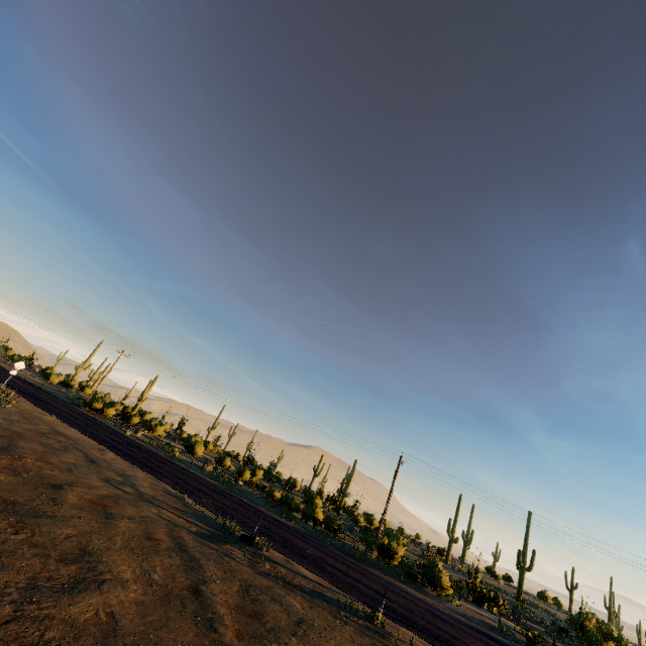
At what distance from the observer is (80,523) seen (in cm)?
1000

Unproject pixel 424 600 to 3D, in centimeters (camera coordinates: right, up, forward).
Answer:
(613, -1675, 1953)

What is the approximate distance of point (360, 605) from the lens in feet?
44.4

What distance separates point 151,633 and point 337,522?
74.5 feet

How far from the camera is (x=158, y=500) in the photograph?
1577cm

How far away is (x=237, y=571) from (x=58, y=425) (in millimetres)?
18886

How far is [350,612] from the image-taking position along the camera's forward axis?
12266 millimetres

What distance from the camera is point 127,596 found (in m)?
7.51

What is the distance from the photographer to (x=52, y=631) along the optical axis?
566 centimetres

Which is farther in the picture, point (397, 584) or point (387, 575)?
point (387, 575)

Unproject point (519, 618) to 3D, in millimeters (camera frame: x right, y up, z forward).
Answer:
(16354, -24594, 26906)

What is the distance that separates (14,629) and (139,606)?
8.70ft

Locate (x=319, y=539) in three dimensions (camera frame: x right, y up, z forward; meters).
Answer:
(-0.26, -15.99, 23.86)

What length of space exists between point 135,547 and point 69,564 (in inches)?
103

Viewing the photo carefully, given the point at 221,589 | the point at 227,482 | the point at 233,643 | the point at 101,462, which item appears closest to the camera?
the point at 233,643

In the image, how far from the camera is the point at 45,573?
704 centimetres

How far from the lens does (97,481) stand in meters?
14.5

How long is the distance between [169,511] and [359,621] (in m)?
9.11

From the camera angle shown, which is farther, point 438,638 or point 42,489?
point 438,638

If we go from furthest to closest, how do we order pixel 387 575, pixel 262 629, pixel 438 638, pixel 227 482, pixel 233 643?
pixel 227 482 > pixel 387 575 > pixel 438 638 > pixel 262 629 > pixel 233 643

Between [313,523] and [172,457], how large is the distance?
15074 millimetres

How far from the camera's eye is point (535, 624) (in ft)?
97.5

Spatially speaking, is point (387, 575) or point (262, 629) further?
point (387, 575)
